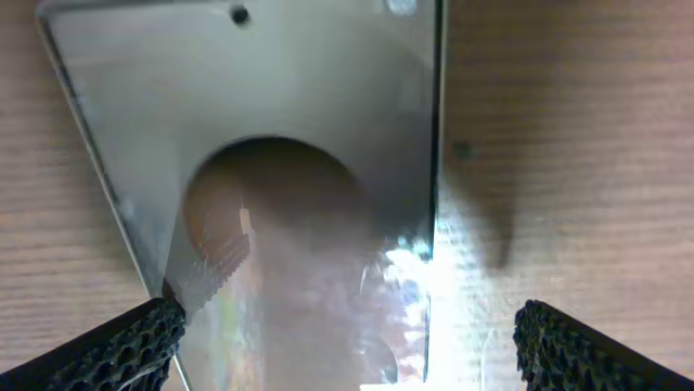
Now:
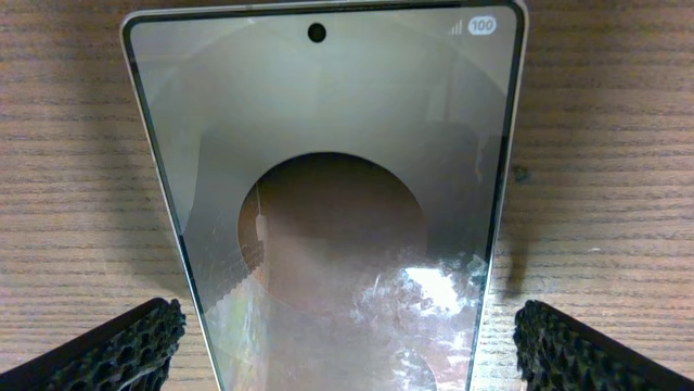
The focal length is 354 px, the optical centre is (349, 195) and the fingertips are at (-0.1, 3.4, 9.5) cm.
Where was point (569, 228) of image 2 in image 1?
[521, 201]
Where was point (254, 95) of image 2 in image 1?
[186, 83]
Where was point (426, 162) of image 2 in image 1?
[365, 143]
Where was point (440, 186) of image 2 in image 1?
[382, 167]
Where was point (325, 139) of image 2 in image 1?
[261, 123]
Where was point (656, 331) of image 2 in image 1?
[603, 295]
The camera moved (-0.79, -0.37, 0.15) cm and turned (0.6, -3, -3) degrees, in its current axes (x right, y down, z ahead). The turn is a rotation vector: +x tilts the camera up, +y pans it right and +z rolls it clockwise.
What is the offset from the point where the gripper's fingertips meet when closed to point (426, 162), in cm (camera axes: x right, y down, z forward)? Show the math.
In image 1: (365, 143)
Lens distortion: small
Corrected for the turn = (365, 143) rotated by (-0.6, 3, 3) degrees = (386, 148)
Shift in x = 386 − 426 = -40 px
Pixels from centre = 386 − 349 = 37 px
Depth = (focal length × move right − pixels from centre × move ahead) ÷ shift = (354 × (-0.79) − 37 × 0.15) ÷ (-40) = (-279.66 − 5.55) ÷ (-40) = -285.21 ÷ (-40) = 7.1 cm
Right of the camera = (x − centre x) × depth ÷ focal length = (426 − 349) × 7.1 ÷ 354 = 1.5 cm
Down from the camera = (y − centre y) × depth ÷ focal length = (162 − 195) × 7.1 ÷ 354 = -0.7 cm
From the fingertips = (right, down, depth) − fingertips = (1.5, -0.7, 7.1) − (-0.1, 3.4, 9.5) = (1.6, -4.1, -2.4) cm
Between the fingers? no
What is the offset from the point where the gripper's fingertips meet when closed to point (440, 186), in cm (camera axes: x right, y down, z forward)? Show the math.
In image 1: (382, 167)
Lens distortion: small
Corrected for the turn = (382, 167) rotated by (-0.6, 3, 3) degrees = (402, 173)
Shift in x = 402 − 440 = -38 px
Pixels from centre = 402 − 349 = 53 px
Depth = (focal length × move right − pixels from centre × move ahead) ÷ shift = (354 × (-0.79) − 53 × 0.15) ÷ (-38) = (-279.66 − 7.95) ÷ (-38) = -287.61 ÷ (-38) = 7.6 cm
Right of the camera = (x − centre x) × depth ÷ focal length = (440 − 349) × 7.6 ÷ 354 = 2.0 cm
Down from the camera = (y − centre y) × depth ÷ focal length = (186 − 195) × 7.6 ÷ 354 = -0.2 cm
From the fingertips = (right, down, depth) − fingertips = (2.0, -0.2, 7.6) − (-0.1, 3.4, 9.5) = (2.1, -3.6, -1.9) cm
Between the fingers? no
